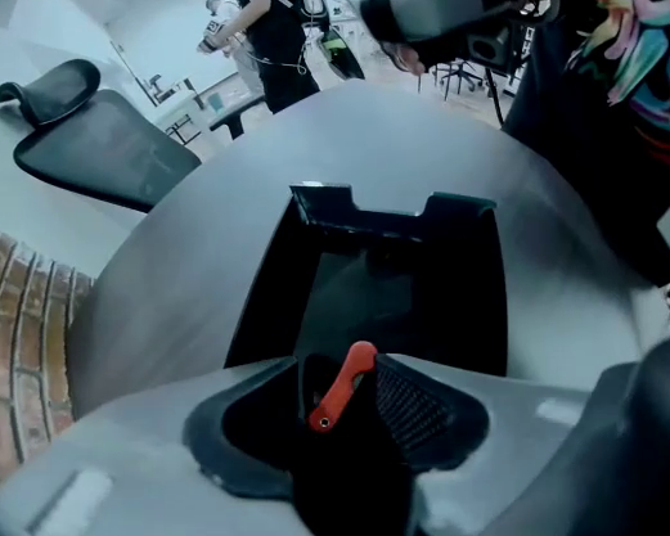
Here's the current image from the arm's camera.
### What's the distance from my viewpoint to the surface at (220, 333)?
5.4in

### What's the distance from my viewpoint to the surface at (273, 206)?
7.0in

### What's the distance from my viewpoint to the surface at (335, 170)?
7.2in

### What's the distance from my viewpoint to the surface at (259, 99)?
21.4in

